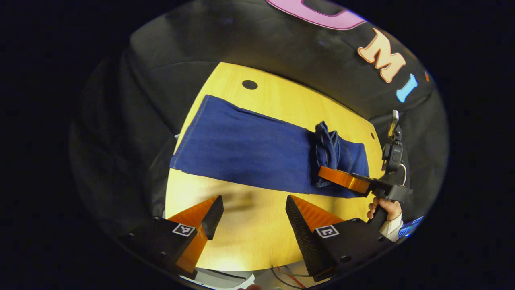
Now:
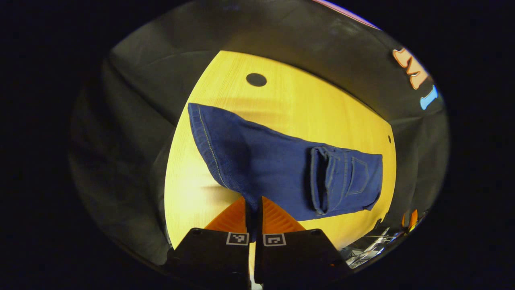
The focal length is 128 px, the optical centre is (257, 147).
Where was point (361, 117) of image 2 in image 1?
[340, 114]
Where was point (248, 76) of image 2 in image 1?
[243, 82]
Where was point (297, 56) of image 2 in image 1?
[281, 67]
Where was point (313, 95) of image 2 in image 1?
[295, 97]
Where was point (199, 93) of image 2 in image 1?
[206, 92]
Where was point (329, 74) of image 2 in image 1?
[308, 81]
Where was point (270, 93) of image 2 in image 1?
[260, 94]
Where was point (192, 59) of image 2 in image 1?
[198, 69]
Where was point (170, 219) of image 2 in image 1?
[171, 194]
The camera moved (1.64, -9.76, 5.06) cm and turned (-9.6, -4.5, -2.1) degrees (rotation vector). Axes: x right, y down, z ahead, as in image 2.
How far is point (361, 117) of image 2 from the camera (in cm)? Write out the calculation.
In image 1: (340, 114)
Lens distortion: too large to triangulate
Depth: about 36.4 cm
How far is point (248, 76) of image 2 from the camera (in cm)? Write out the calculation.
In image 1: (243, 82)
Lens distortion: too large to triangulate
Depth: about 28.9 cm
